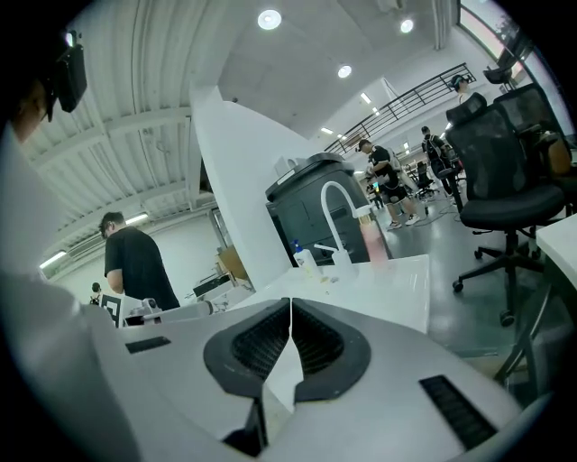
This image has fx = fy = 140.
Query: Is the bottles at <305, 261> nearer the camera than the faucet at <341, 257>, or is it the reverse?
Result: The faucet
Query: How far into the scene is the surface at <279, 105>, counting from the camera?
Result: Approx. 4.002 m
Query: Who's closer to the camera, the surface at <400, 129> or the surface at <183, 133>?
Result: The surface at <183, 133>
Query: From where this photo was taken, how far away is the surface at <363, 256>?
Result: Approx. 0.671 m
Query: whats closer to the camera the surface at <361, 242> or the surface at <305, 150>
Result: The surface at <361, 242>
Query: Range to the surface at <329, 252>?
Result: Approx. 0.764 m
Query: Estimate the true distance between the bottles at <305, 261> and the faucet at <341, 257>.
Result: Approx. 0.181 m
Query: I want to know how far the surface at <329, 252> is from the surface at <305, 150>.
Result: Approx. 2.905 m
